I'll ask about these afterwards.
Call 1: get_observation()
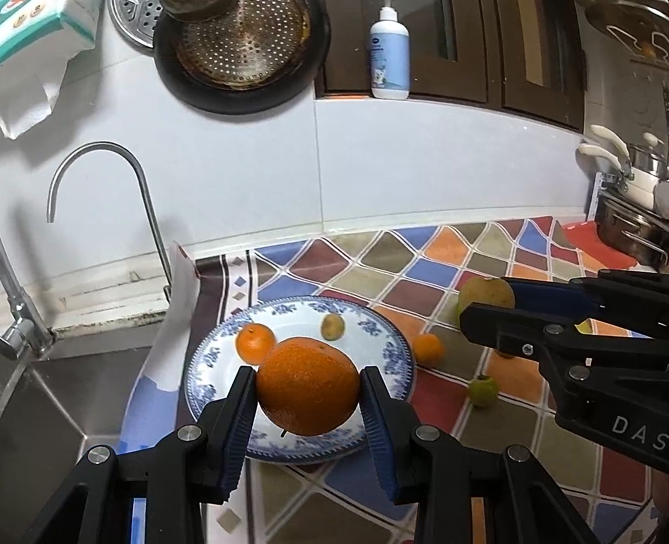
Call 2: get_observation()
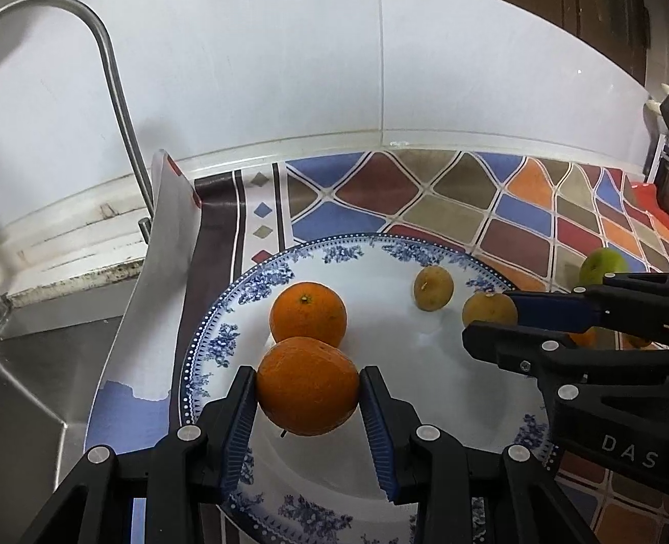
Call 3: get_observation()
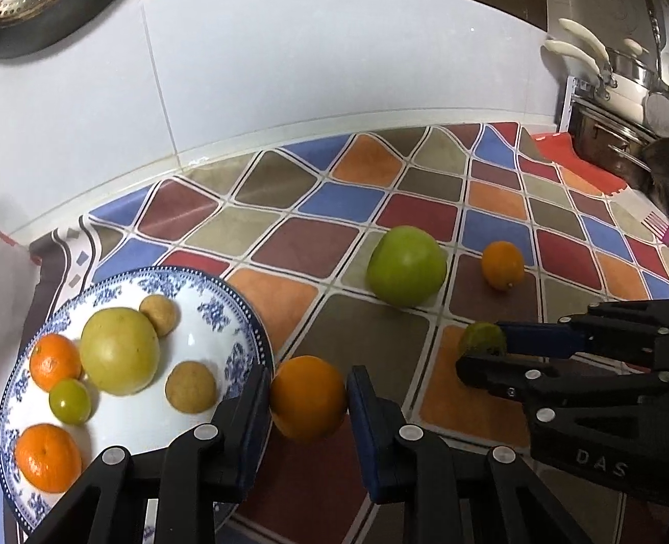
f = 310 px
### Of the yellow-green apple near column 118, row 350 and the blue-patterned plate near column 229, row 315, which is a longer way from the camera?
The blue-patterned plate.

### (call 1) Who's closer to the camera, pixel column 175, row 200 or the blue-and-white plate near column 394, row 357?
The blue-and-white plate near column 394, row 357.

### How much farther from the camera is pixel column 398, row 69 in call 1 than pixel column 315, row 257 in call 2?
0.176 m.

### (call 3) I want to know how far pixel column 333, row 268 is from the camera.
0.229 m.

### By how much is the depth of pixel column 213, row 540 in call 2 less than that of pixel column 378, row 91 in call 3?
0.252 m.

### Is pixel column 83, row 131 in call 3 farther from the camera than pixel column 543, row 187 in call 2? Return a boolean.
False

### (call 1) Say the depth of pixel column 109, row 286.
0.410 m.

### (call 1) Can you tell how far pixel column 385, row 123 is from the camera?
0.433 m.

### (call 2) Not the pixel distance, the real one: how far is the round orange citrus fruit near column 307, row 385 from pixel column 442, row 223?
0.228 m.

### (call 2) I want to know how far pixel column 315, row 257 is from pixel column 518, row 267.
0.170 m.

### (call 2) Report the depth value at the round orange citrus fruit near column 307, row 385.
0.100 m.

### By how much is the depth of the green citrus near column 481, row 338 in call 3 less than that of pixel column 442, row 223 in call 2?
0.130 m.

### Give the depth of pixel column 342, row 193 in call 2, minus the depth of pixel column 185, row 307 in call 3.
0.118 m.

